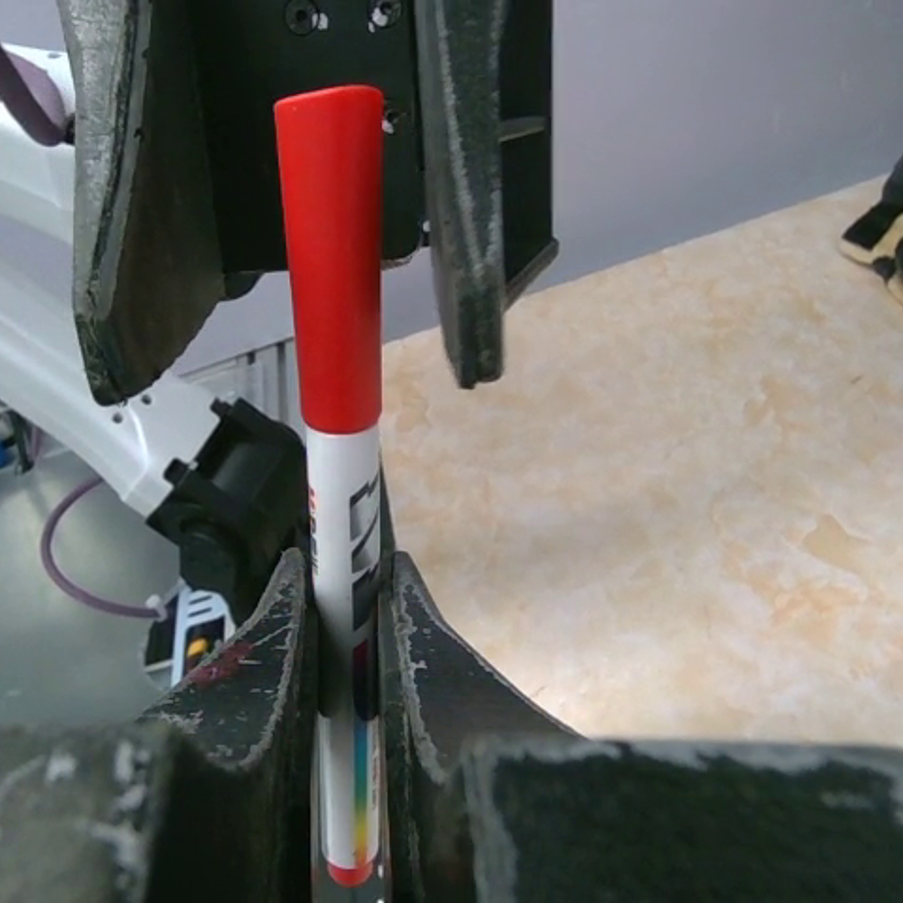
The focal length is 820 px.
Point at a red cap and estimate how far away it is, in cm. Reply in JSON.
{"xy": [328, 121], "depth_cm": 8.9}
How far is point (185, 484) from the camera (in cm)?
41.6
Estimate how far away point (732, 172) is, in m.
0.683
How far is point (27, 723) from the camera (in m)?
0.533
